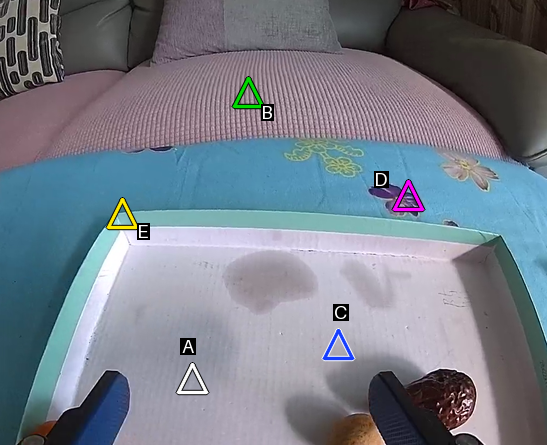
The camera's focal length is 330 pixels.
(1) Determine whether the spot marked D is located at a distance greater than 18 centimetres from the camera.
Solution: yes
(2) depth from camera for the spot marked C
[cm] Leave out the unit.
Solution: 18.0
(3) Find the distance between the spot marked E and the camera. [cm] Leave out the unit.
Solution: 21.9
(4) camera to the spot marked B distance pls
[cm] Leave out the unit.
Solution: 46.2
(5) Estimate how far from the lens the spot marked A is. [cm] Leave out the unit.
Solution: 16.2
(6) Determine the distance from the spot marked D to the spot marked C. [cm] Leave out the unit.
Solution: 17.2
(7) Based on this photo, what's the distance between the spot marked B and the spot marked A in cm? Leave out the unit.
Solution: 40.8
